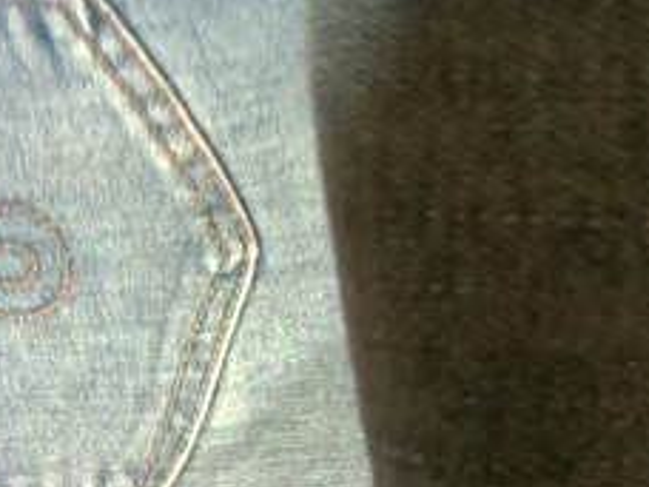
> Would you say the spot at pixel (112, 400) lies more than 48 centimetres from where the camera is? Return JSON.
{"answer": false}
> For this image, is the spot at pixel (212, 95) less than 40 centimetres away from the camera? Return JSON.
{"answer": true}
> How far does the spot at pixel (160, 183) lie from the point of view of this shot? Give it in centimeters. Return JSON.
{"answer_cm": 19.3}
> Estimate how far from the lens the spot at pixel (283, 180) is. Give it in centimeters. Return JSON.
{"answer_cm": 18.4}
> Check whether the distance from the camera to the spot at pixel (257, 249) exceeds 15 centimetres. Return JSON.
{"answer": true}
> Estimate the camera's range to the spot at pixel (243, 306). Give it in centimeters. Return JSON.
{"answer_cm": 19.1}
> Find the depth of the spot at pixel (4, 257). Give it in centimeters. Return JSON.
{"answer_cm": 20.7}
